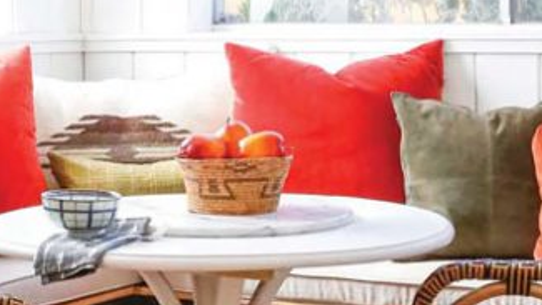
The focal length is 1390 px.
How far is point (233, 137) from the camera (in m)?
2.60
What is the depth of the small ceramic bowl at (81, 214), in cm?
240.4
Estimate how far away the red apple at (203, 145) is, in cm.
257.8
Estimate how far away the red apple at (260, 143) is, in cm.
258.4
